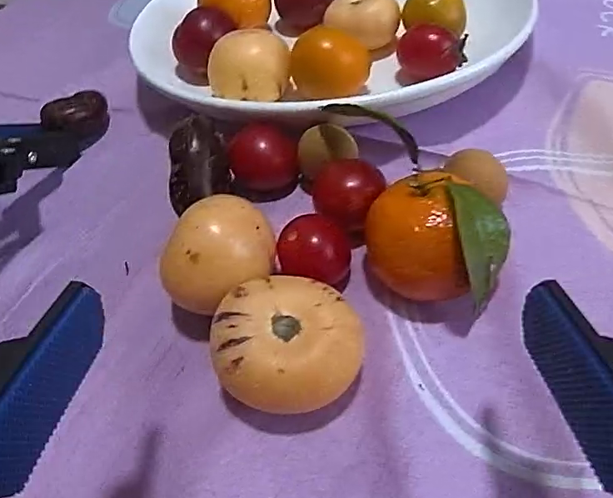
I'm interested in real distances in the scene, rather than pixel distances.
Judging from the image, how far is point (399, 84) from point (286, 310)? No need to be exact.
0.15 metres

From where this photo was taken, how far away is point (553, 166)? No need to be exact.
0.21 metres

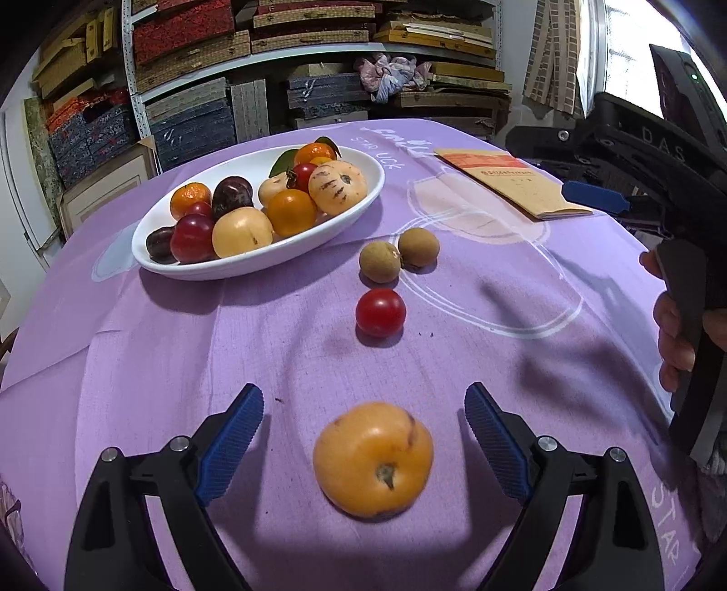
Judging from the image, how far is point (477, 417) from point (303, 120)? No need to be exact.
1.35 metres

From where this photo was taken, how far away is point (323, 100)? No need to be exact.
1.01 metres

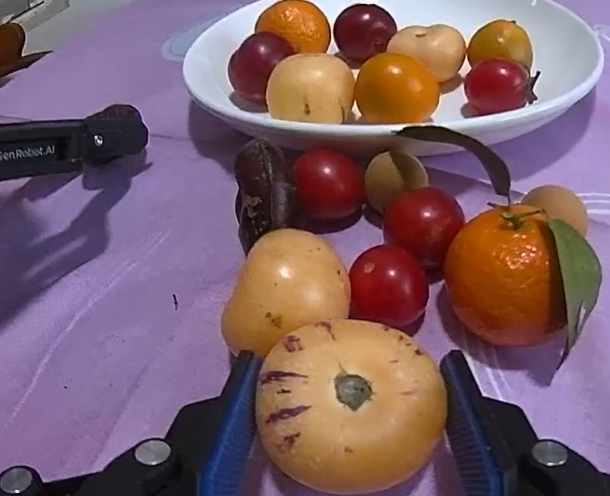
Judging from the image, how far is point (425, 357) from point (193, 34)? No need to be exact.
0.41 metres

From where this photo was taken, how far away is point (425, 357)? No need to be exact.
0.11 metres

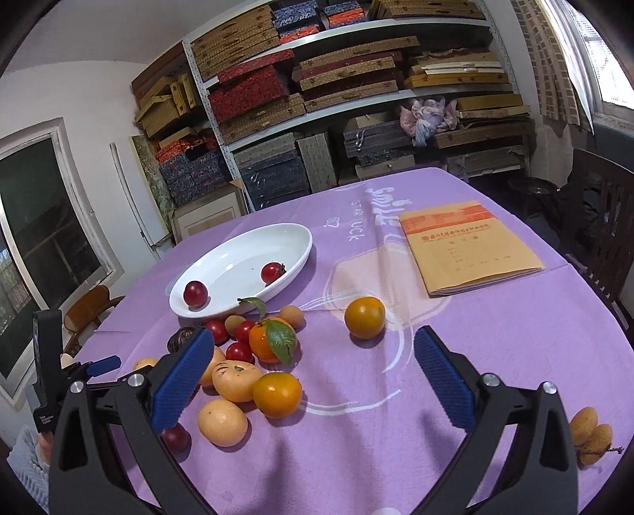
Judging from the image, how far is point (346, 354) from point (237, 285)? No need to be exact.
0.23 metres

From where this photo was taken, how far away is point (337, 250)? No need to be exact.
0.38 metres

